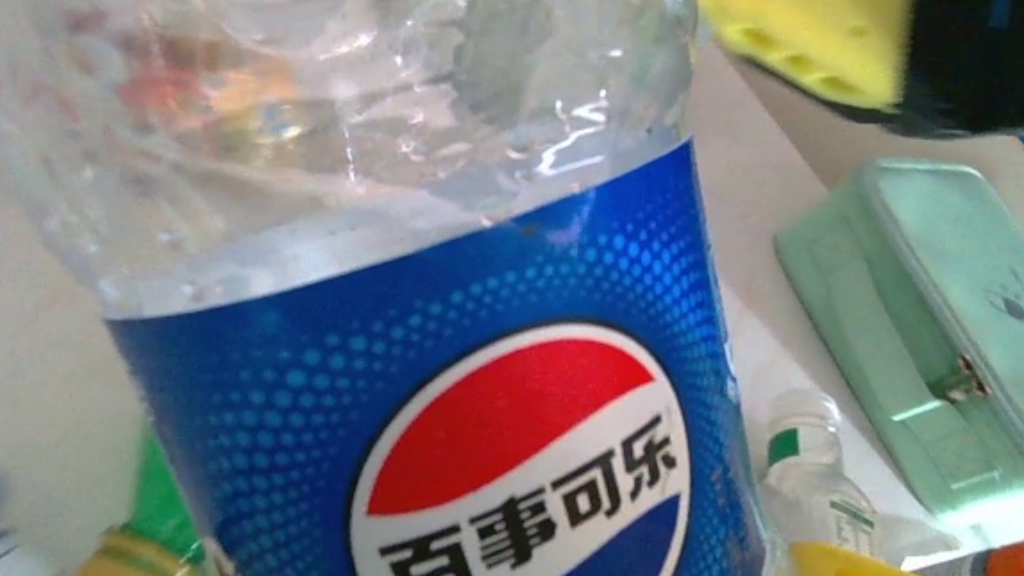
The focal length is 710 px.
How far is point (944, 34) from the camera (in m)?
0.159
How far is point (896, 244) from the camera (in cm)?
45.5
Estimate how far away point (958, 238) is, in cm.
49.9
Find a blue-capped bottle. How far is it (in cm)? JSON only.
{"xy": [356, 152], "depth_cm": 5.0}
